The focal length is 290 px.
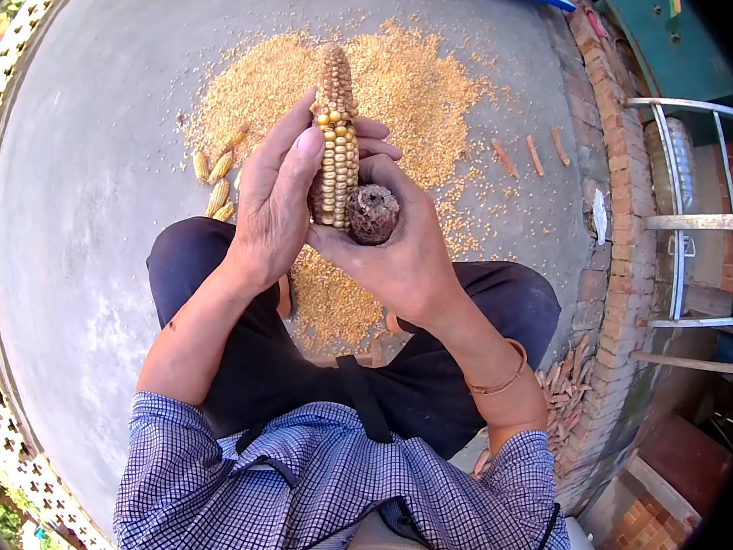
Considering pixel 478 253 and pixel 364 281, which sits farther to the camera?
pixel 478 253

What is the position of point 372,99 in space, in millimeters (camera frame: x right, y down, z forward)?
(24, -459, 648)

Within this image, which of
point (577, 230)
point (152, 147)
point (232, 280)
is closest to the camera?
point (232, 280)

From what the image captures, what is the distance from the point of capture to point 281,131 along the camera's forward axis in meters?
0.15

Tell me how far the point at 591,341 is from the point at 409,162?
937 millimetres

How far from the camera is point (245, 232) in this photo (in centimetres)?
16.3

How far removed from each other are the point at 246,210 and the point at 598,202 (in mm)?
1120

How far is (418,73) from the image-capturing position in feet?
2.16

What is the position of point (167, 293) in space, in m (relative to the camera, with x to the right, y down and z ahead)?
(-0.207, 0.021, 0.245)

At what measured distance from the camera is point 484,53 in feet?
2.22

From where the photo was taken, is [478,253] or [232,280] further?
[478,253]

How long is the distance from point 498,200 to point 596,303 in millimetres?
587

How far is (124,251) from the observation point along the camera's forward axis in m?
0.69

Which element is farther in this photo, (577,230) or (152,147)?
(577,230)

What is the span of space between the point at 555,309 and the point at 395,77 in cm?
70.2

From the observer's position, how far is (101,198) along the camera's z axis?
657 mm

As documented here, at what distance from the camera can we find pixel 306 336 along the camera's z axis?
772mm

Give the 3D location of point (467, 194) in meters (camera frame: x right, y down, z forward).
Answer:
(0.287, -0.225, 0.747)

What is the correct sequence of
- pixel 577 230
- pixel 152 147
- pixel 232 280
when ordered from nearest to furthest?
pixel 232 280
pixel 152 147
pixel 577 230

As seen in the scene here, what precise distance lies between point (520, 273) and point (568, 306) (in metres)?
0.69

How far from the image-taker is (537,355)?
1.005 feet

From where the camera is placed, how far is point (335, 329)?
775 mm

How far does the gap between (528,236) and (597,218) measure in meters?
0.35
